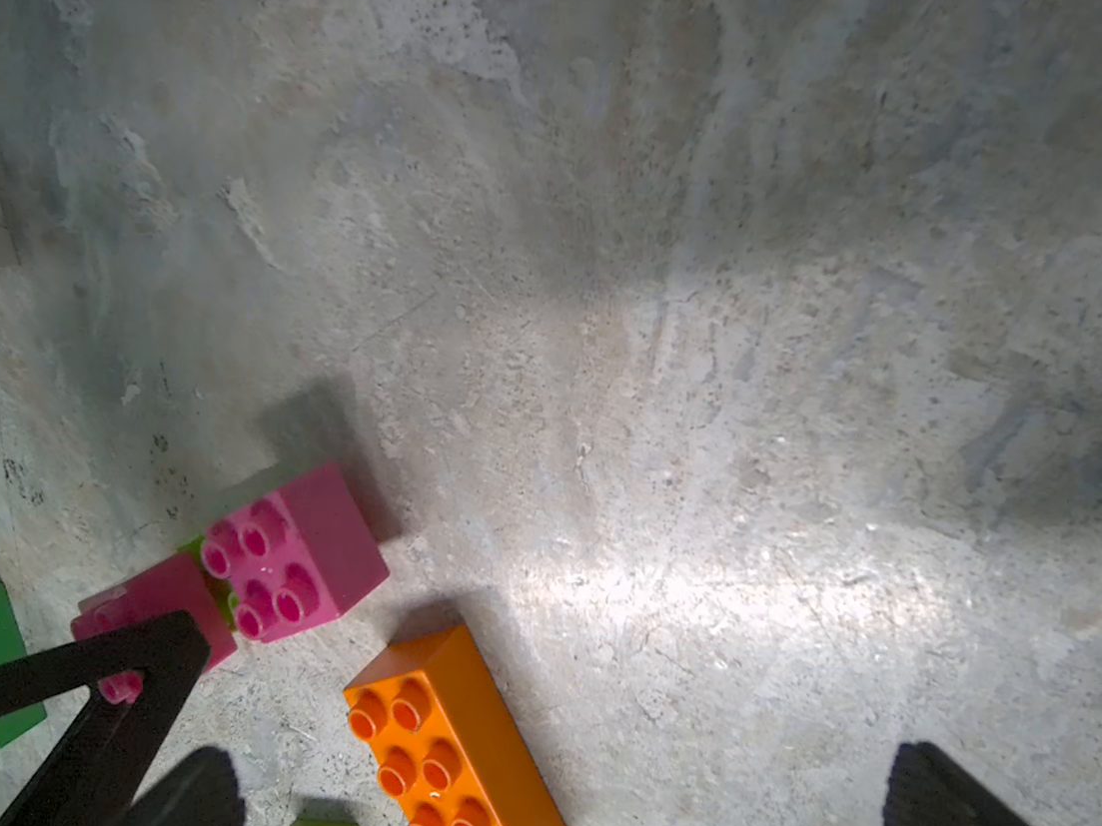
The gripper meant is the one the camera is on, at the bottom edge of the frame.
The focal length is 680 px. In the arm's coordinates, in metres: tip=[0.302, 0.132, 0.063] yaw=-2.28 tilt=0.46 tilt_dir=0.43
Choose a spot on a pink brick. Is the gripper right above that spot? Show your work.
Pink brick: pixel (298, 559)
Going straight down, the gripper lands at: (671, 569)
Error right in the picture ≈ -0.082 m
Error up in the picture ≈ -0.003 m
Picture right, in the arm's axes = (cos(yaw), sin(yaw)) = (cos(-2.28), sin(-2.28)) = (-0.651, -0.759)
Picture up, in the arm's axes = (-sin(yaw), cos(yaw)) = (0.759, -0.651)
Move = error right × picture right + error up × picture up = -0.082 × (-0.651, -0.759) + (-0.003) × (0.759, -0.651) = (0.051, 0.064) m
Goal = tip + move = (0.302, 0.132) + (0.051, 0.064) = (0.353, 0.196) m
Distance to move = √(0.051² + 0.064²) = 0.082 m
Lined up (within 0.02 m)? 0.082 ≥ 0.02, so no
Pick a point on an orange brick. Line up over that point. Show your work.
Orange brick: pixel (458, 775)
Going straight down, the gripper lands at: (671, 569)
Error right in the picture ≈ -0.046 m
Error up in the picture ≈ -0.055 m
Picture right, in the arm's axes = (cos(yaw), sin(yaw)) = (cos(-2.28), sin(-2.28)) = (-0.651, -0.759)
Picture up, in the arm's axes = (-sin(yaw), cos(yaw)) = (0.759, -0.651)
Move = error right × picture right + error up × picture up = -0.046 × (-0.651, -0.759) + (-0.055) × (0.759, -0.651) = (-0.012, 0.071) m
Goal = tip + move = (0.302, 0.132) + (-0.012, 0.071) = (0.290, 0.203) m
Distance to move = √((-0.012)² + 0.071²) = 0.072 m
Lined up before moving (within 0.02 m)? 0.072 ≥ 0.02, so no
